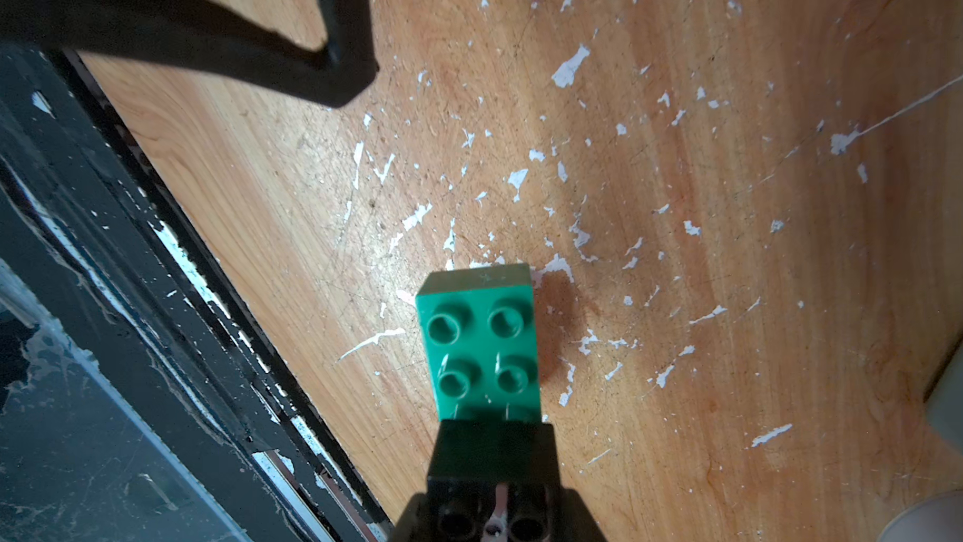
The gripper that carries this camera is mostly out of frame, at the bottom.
tool tip to the dark green brick at pixel <481, 340>, distance please
(Unit: millimeters) Digits only. 43
How far would the fingers have to move in a straight line to touch the black brick at pixel <492, 454>? (Unit: millimeters) Digits only. 18
